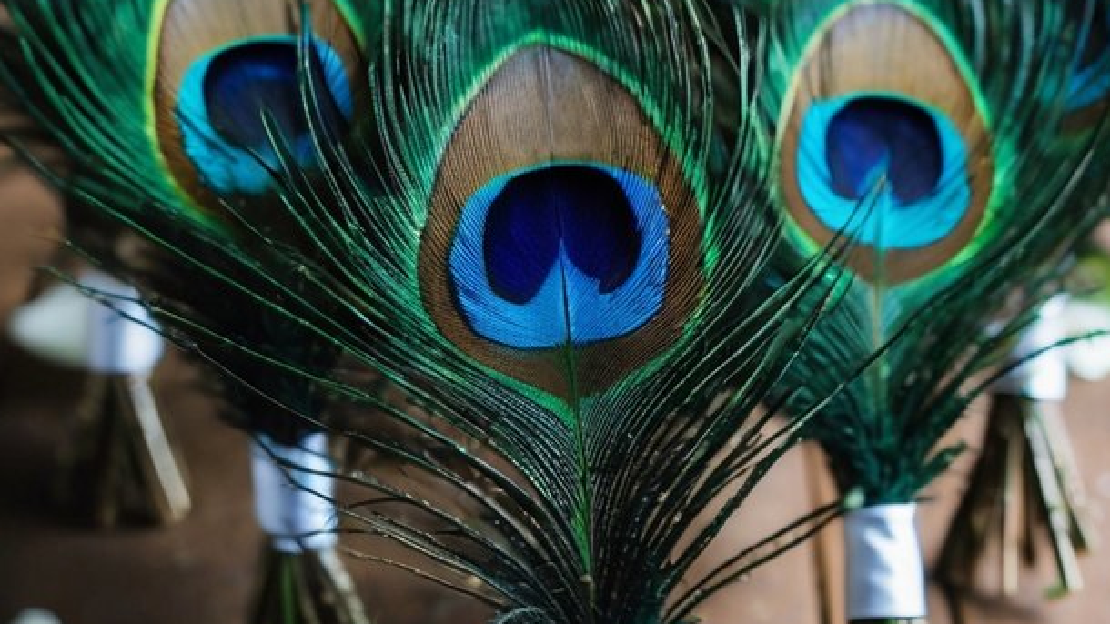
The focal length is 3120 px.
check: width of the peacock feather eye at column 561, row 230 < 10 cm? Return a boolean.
True
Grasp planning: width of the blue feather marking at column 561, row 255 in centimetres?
~3.7 cm
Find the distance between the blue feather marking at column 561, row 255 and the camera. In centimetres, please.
~62.3 cm
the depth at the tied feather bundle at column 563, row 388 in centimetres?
~62.4 cm
